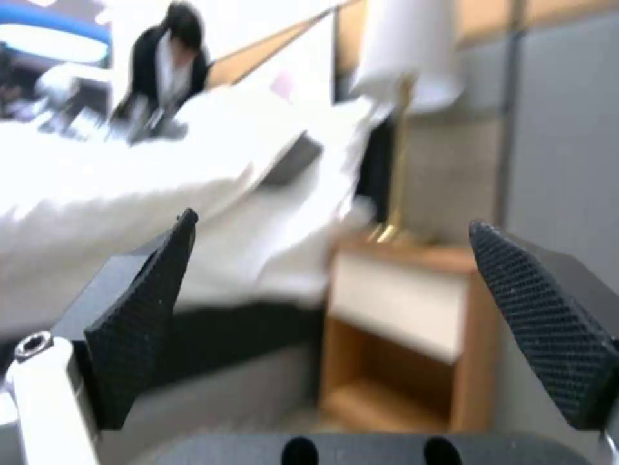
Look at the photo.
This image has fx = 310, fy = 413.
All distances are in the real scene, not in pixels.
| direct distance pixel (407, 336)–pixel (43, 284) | 71.6 centimetres |
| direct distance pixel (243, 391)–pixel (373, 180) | 70.1 centimetres |
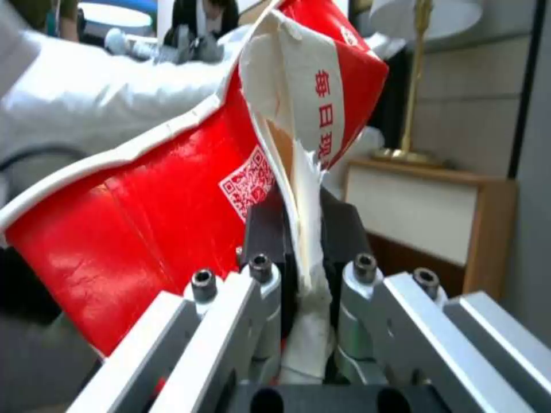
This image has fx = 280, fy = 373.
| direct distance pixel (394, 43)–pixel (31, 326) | 119.3 centimetres |
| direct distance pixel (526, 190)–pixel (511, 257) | 15.4 centimetres |
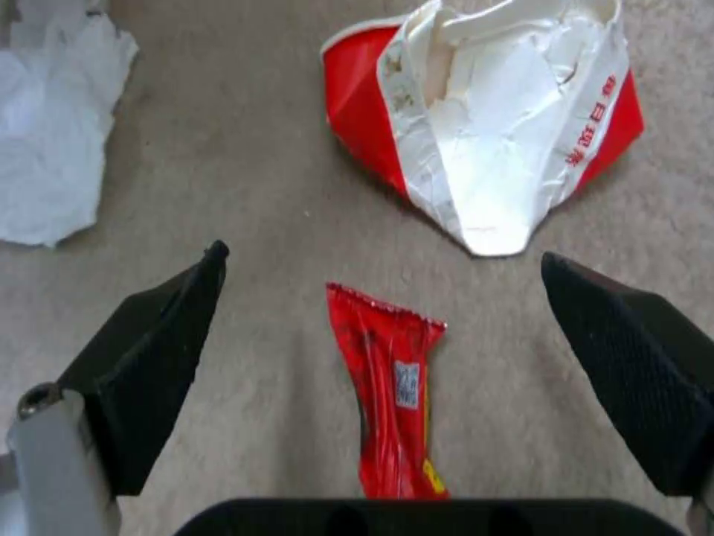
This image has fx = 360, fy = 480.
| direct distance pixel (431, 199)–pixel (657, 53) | 16.9 centimetres |
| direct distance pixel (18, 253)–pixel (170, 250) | 8.4 centimetres |
